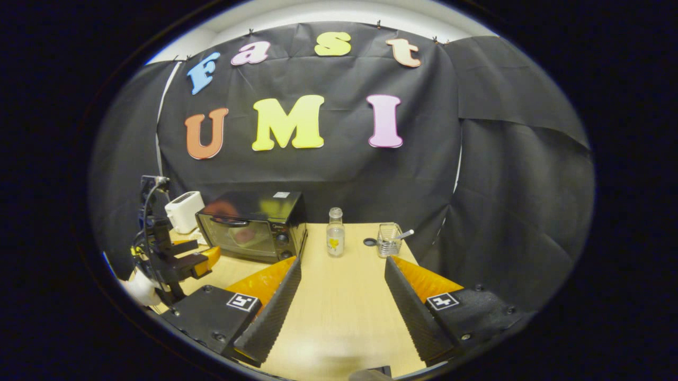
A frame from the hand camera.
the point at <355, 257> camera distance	20.6 in
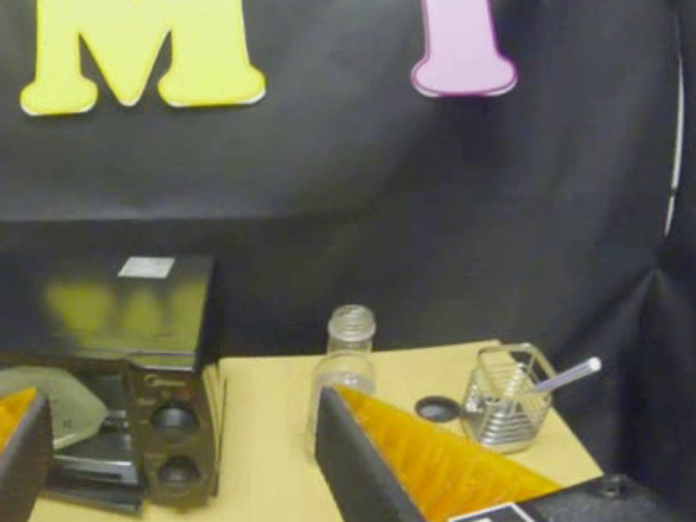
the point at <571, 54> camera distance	29.6 in
